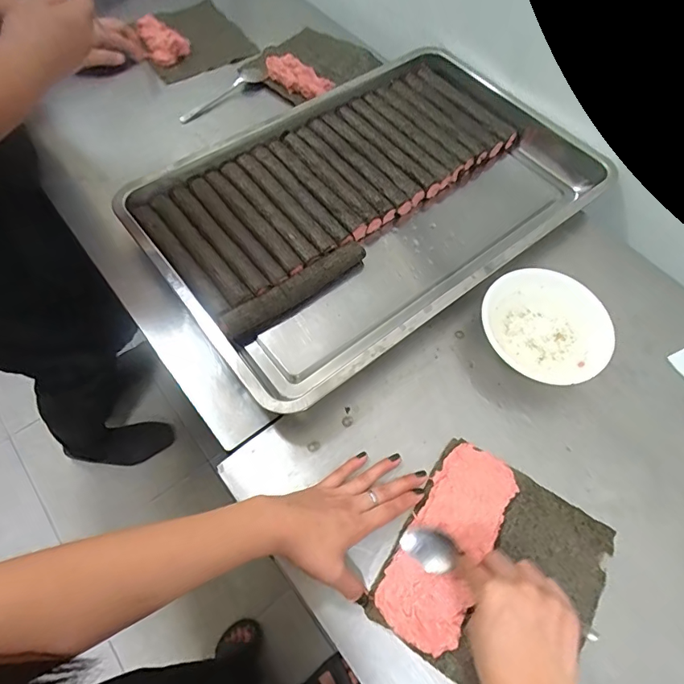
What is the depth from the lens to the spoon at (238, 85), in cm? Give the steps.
Edges: (179, 117), (265, 70)
Real size across the view ≈ 15.7 cm
Size in the image = √((265 − 179)² + (117 − 70)²) = 98 px
Focal length ≈ 460 px
Distance = focal length × real size / size in the image = 460 × 15.7 / 98 = 73.7 cm
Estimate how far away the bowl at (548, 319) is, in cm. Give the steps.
Edges: (482, 326), (614, 326)
Real size across the view ≈ 15.4 cm
Size in the image = 614 − 482 = 132 px
Distance = focal length × real size / size in the image = 460 × 15.4 / 132 = 53.7 cm
